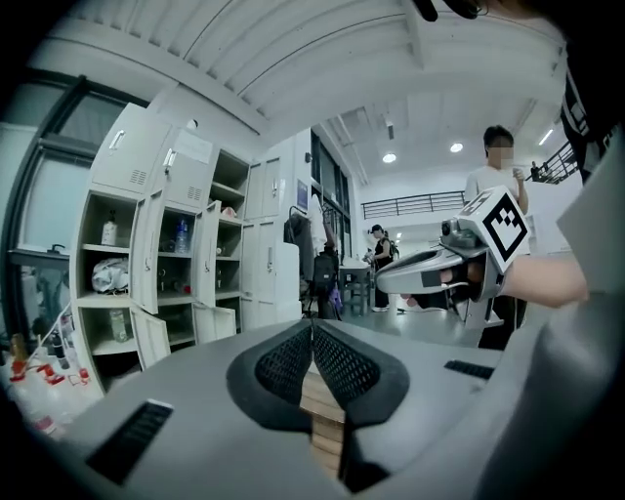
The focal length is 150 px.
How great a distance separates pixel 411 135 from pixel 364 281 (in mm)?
6025

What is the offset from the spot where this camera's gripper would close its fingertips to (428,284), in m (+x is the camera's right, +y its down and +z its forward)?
(0.119, -0.014, 0.024)

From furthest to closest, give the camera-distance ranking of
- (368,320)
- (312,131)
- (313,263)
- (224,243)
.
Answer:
(312,131), (368,320), (313,263), (224,243)

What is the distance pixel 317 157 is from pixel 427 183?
5579 mm

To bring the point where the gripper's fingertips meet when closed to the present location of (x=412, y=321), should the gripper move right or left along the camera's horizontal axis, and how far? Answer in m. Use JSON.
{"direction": "right", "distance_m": 1.512}

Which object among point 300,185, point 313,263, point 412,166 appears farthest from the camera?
point 412,166

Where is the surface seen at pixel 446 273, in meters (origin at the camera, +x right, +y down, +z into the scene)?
(0.146, 0.028, 0.126)

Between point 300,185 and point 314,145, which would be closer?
point 300,185

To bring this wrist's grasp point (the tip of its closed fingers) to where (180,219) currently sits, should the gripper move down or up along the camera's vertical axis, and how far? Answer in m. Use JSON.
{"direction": "up", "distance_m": 0.215}

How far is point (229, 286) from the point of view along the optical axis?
41.22 inches

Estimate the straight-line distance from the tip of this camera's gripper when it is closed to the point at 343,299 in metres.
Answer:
2.478

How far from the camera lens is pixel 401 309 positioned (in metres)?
2.410

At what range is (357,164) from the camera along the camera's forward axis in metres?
5.858

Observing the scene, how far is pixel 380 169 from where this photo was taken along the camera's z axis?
644.4 centimetres

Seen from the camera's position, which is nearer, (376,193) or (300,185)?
(300,185)

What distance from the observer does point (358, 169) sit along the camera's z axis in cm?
619.0

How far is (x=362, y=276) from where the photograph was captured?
2.522 m

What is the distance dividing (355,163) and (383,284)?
704.5cm

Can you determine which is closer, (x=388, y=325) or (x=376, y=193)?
(x=388, y=325)

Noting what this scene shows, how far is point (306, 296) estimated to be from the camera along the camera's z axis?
212.4cm

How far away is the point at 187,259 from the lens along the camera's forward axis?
737mm

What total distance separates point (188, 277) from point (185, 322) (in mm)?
349

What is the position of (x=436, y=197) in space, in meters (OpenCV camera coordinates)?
(5.768, -2.324, 5.478)

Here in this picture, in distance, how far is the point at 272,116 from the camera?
1507 mm

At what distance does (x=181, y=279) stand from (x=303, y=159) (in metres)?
2.656

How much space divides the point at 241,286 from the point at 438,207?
26.434 feet

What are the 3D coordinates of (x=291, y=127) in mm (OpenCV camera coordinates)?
(-233, -1445, 1484)
